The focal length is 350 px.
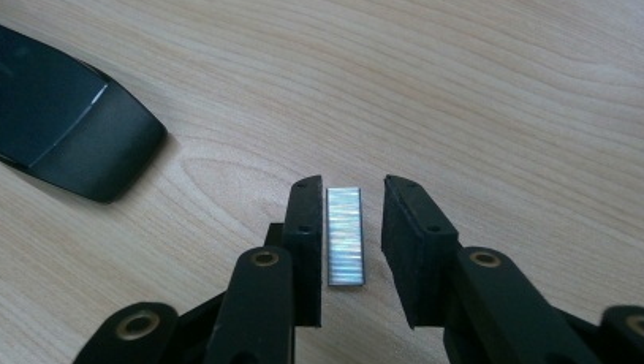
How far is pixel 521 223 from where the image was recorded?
0.132 m

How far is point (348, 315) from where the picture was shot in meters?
0.121

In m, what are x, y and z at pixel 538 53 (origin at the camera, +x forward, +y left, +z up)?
(0.159, -0.102, 0.060)

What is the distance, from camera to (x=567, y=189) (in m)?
0.136

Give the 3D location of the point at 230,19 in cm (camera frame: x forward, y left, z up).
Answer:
(16.9, 4.5, 8.0)

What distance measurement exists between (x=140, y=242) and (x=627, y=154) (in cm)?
20.0

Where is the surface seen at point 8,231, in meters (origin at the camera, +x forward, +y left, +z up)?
(0.134, 0.122, -0.019)

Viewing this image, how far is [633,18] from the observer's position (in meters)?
0.165

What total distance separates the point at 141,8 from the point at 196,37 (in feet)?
0.118

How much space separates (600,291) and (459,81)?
99 mm

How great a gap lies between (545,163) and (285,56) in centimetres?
12.2

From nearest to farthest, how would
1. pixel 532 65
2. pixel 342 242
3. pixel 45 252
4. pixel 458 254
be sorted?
1. pixel 458 254
2. pixel 342 242
3. pixel 45 252
4. pixel 532 65

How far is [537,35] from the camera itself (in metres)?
0.163

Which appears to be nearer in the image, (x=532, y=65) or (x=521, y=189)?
(x=521, y=189)

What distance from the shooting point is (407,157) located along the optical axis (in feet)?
0.467

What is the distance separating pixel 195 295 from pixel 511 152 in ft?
0.449

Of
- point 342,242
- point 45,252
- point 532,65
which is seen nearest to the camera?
point 342,242

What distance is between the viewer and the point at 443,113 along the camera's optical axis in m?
0.149

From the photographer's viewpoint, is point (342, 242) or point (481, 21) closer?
point (342, 242)

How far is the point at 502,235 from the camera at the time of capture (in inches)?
5.13

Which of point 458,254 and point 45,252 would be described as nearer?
point 458,254

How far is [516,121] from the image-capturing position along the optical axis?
0.483 feet

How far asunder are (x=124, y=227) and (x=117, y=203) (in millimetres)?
11
